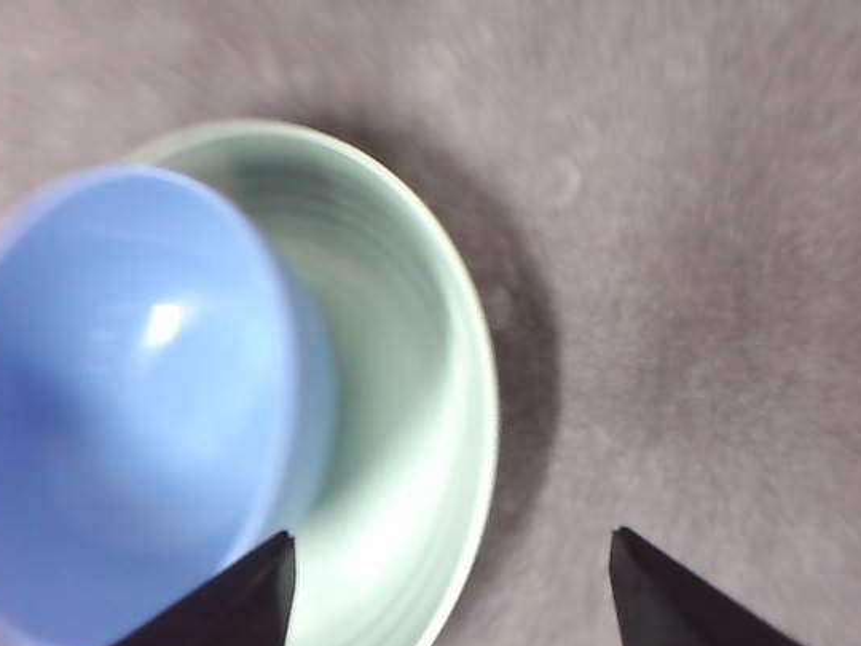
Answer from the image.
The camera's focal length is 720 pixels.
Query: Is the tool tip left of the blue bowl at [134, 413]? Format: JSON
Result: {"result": false}
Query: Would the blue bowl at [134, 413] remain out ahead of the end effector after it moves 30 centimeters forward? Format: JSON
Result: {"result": false}
